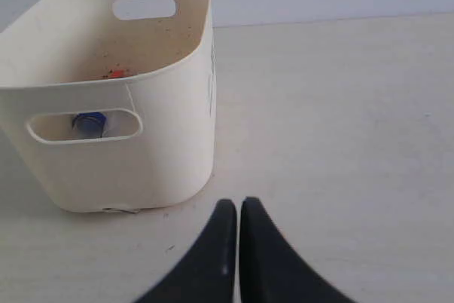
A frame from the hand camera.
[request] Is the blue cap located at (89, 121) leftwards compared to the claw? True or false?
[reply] True
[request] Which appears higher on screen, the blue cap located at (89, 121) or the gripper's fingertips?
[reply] The blue cap located at (89, 121)
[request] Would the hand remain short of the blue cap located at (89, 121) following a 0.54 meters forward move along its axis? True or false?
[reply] False
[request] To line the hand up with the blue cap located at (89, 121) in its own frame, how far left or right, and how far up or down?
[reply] Left: 0.167 meters, down: 0.071 meters
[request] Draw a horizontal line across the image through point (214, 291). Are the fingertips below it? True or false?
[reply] False
